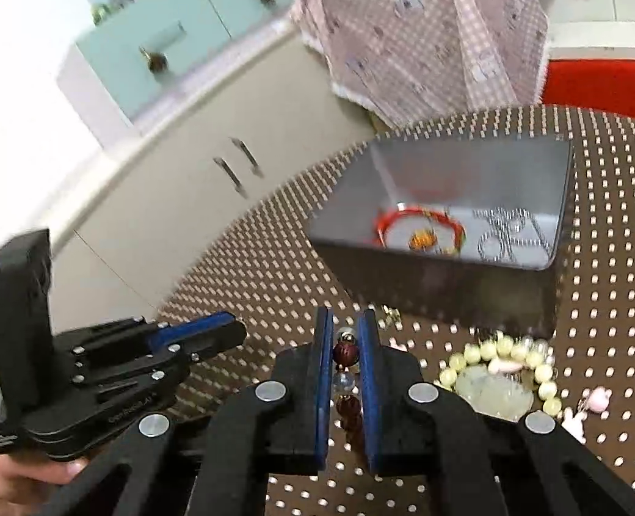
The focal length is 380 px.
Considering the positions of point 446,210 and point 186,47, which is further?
point 186,47

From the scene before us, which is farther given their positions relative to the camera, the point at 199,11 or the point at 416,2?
the point at 199,11

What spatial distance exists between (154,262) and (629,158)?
32.04 inches

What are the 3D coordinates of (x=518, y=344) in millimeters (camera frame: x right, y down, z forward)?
(102, 47, 172)

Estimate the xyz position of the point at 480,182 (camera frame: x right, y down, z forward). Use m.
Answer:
(0.110, -0.050, 0.234)

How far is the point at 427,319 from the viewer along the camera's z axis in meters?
0.225

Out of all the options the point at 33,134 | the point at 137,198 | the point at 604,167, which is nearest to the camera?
the point at 604,167

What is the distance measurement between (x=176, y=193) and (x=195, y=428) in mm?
779

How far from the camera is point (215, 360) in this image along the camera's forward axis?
28.7 centimetres

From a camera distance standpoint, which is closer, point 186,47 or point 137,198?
point 137,198

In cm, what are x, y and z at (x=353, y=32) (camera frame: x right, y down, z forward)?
(9.1, -62.1, 90.5)

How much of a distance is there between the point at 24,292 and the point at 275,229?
0.834ft

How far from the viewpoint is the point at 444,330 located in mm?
214

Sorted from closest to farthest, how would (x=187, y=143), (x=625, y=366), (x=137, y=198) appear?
(x=625, y=366), (x=137, y=198), (x=187, y=143)

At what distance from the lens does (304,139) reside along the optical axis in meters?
1.009

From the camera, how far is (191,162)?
787mm

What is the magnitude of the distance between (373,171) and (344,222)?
47mm

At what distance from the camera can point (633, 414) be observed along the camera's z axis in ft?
0.402

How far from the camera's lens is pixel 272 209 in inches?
15.58

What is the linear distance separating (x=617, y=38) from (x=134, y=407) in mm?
1500

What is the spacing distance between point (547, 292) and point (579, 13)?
5.016 ft

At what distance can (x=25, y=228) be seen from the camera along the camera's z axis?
35.11 inches

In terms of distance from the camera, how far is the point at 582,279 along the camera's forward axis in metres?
0.183
